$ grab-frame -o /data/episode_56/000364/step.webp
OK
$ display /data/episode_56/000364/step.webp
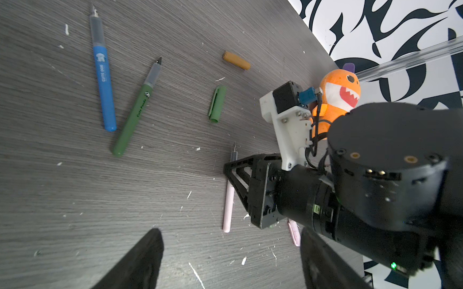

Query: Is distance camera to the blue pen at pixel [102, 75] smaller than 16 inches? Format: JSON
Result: {"answer": true}
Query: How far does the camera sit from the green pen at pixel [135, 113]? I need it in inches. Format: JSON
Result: {"answer_in": 7.5}
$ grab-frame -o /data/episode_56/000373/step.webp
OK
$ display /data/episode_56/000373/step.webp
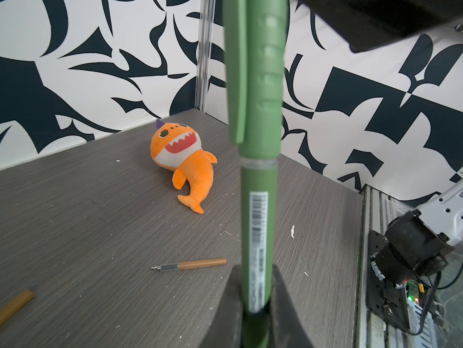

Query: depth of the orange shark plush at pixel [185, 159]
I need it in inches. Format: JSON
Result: {"answer_in": 18.4}
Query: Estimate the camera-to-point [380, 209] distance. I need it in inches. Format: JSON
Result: {"answer_in": 21.3}
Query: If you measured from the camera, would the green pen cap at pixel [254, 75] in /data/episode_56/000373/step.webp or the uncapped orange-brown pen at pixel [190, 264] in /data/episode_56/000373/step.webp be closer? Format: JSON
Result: {"answer": "green pen cap"}
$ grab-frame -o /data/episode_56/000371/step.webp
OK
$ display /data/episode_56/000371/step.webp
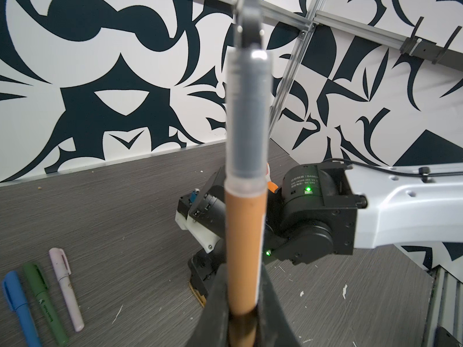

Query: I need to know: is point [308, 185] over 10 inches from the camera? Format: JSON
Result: {"answer": false}
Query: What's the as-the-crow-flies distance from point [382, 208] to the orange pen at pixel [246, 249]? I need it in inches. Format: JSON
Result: {"answer_in": 5.9}
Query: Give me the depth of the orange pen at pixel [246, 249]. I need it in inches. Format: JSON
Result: {"answer_in": 2.3}
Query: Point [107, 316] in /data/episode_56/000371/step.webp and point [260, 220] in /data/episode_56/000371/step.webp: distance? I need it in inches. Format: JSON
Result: {"answer_in": 14.9}
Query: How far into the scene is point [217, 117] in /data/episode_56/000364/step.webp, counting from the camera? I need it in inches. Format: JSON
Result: {"answer_in": 10.4}
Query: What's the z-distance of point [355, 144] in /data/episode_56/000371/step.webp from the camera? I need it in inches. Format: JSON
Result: {"answer_in": 25.7}
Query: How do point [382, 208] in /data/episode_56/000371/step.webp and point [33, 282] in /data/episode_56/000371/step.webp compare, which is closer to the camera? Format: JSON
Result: {"answer": "point [382, 208] in /data/episode_56/000371/step.webp"}
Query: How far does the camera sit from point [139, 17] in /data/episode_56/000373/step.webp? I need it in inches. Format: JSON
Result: {"answer_in": 21.8}
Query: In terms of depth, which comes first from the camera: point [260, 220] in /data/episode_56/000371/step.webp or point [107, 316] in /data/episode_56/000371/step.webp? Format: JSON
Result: {"answer": "point [260, 220] in /data/episode_56/000371/step.webp"}
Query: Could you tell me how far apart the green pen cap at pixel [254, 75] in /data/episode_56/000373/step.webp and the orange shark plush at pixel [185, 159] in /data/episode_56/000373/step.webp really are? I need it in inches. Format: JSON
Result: {"answer_in": 17.1}
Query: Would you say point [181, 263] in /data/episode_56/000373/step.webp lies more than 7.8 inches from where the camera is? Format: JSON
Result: {"answer": true}
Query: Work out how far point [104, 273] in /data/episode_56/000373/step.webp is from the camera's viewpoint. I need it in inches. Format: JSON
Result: {"answer_in": 13.1}
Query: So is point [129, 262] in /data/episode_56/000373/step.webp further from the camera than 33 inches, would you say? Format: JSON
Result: {"answer": false}
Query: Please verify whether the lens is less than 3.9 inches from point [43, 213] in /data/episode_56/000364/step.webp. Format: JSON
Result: {"answer": false}
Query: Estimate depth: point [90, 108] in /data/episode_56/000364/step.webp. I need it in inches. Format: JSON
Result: {"answer_in": 6.8}
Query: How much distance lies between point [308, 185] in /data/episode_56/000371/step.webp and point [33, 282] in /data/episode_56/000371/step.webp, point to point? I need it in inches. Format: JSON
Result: {"answer_in": 16.5}
